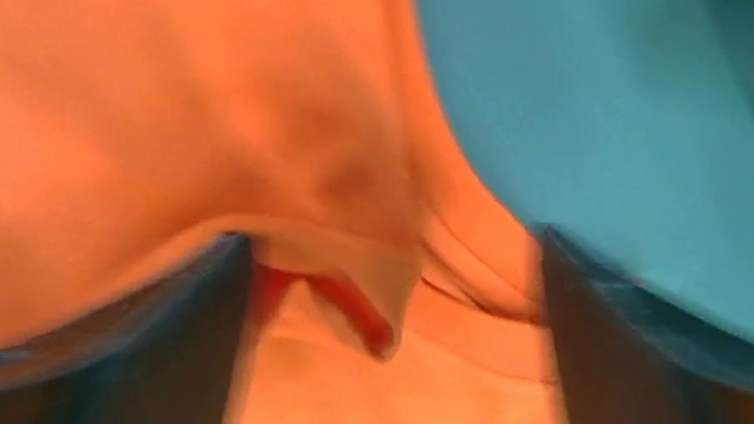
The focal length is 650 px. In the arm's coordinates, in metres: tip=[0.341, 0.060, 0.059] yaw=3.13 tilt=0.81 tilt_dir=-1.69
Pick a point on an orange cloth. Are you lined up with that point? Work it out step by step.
Orange cloth: at (151, 47)
Going straight down, the gripper lands at: (383, 210)
Gap right in the image ≈ -0.064 m
Gap up in the image ≈ 0.045 m
Image right, in the arm's axes = (cos(yaw), sin(yaw)) = (cos(3.13), sin(3.13)) = (-1.000, 0.012)
Image up, in the arm's axes = (-sin(yaw), cos(yaw)) = (-0.012, -1.000)
Move = gap right × image right + gap up × image up = -0.064 × (-1.000, 0.012) + 0.045 × (-0.012, -1.000) = (0.063, -0.046) m
Goal = tip + move = (0.341, 0.060) + (0.063, -0.046) = (0.404, 0.014) m
Length of the move = √(0.063² + (-0.046)²) = 0.078 m
Lined up (within 0.02 m)? 0.078 ≥ 0.02, so no
